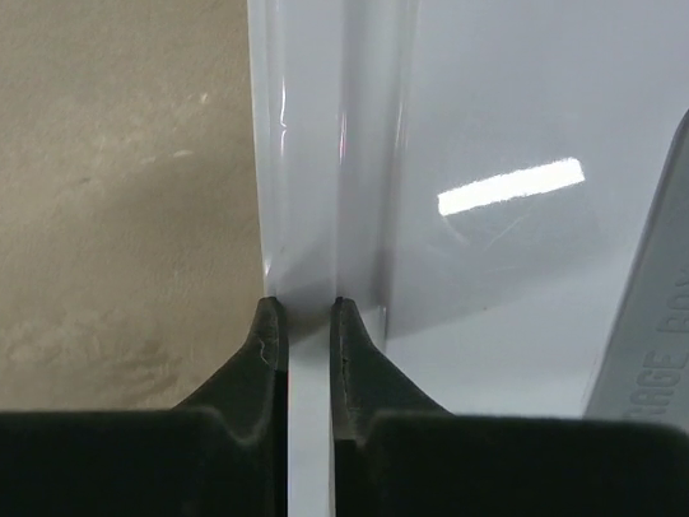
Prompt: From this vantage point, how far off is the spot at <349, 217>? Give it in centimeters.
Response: 14.6 centimeters

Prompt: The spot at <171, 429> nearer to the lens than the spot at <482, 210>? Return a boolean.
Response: true

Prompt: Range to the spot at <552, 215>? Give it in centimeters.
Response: 14.7 centimeters

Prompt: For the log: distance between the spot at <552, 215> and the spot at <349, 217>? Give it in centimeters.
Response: 5.3 centimeters

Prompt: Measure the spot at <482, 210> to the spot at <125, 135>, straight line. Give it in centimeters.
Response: 9.9 centimeters

